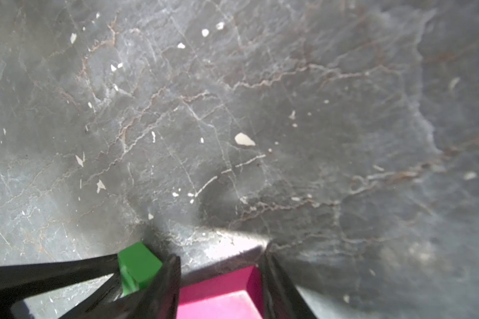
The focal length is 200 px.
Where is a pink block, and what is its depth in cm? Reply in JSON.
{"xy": [221, 302], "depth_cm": 9.3}
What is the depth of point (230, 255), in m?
0.104
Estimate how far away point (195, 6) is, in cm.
8.7
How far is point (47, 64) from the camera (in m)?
0.140
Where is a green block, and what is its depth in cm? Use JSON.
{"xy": [140, 264], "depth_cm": 11.8}
